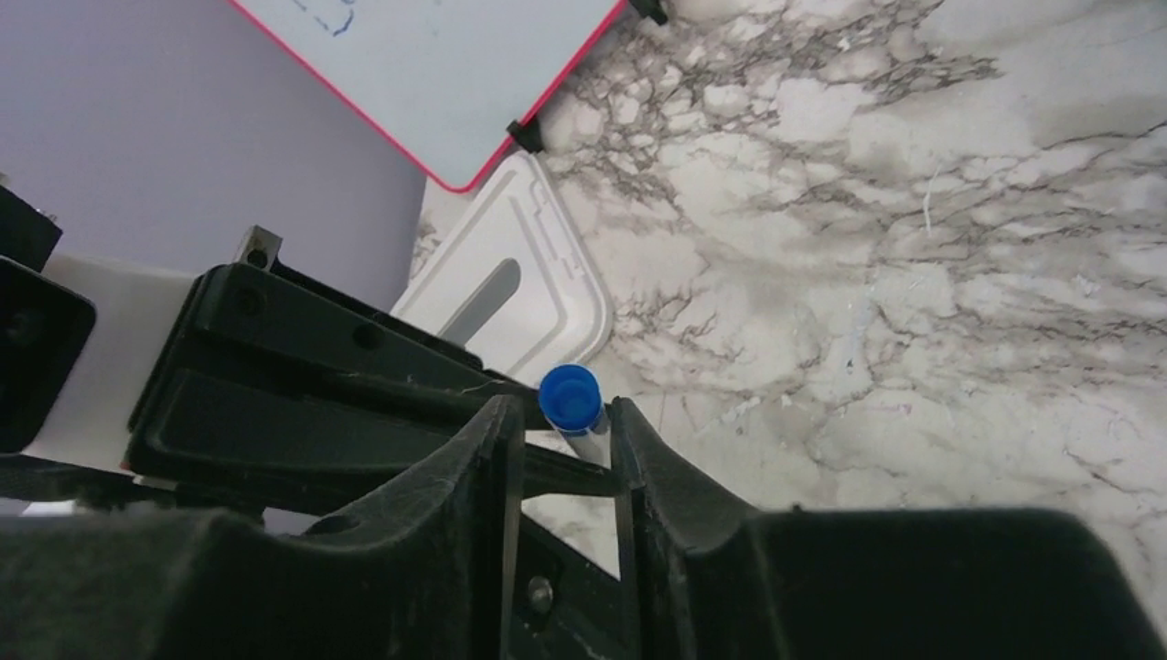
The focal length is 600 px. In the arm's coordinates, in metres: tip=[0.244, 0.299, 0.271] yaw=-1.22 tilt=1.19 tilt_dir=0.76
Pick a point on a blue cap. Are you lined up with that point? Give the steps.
Blue cap: pixel (569, 388)
Where the gripper would land, going straight down: (902, 414)
Gap right in the image: about 0.019 m (as if seen from straight overhead; perspective puts the point's pixel left of the landing spot)
Gap up in the image: about 0.004 m
Image right, in the arm's axes = (cos(yaw), sin(yaw)) = (cos(-1.22), sin(-1.22)) = (0.344, -0.939)
Image up, in the arm's axes = (-sin(yaw), cos(yaw)) = (0.939, 0.344)
Move = gap right * image right + gap up * image up = 0.019 * (0.344, -0.939) + 0.004 * (0.939, 0.344) = (0.010, -0.016) m
Goal = tip + move = (0.244, 0.299) + (0.010, -0.016) = (0.254, 0.283) m
Length of the move = sqrt(0.010^2 + (-0.016)^2) = 0.019 m
Lined up (within 0.02 m)? 0.019 < 0.02, so yes
